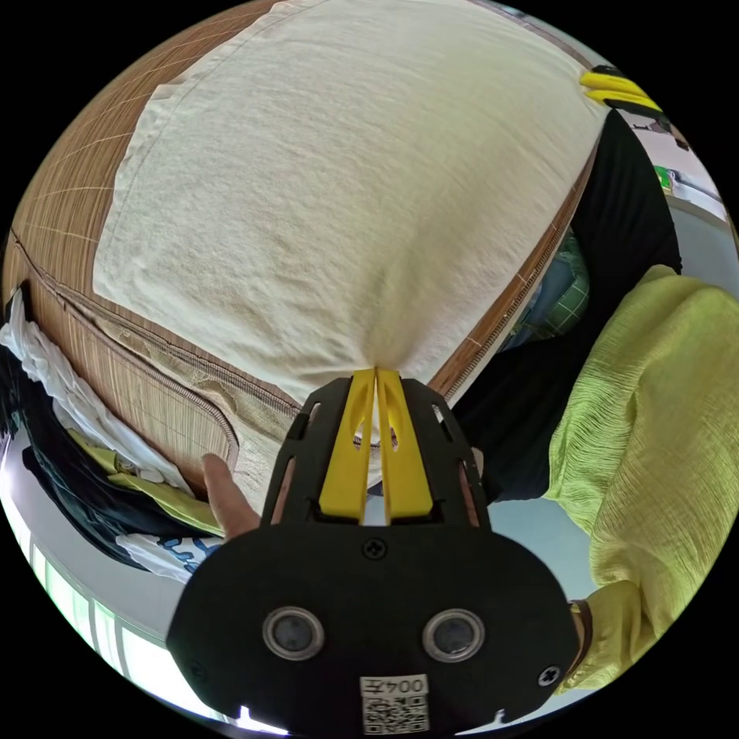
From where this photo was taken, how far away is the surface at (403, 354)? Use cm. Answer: 22.6
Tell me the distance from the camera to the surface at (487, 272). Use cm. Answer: 18.8
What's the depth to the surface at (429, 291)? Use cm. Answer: 19.7
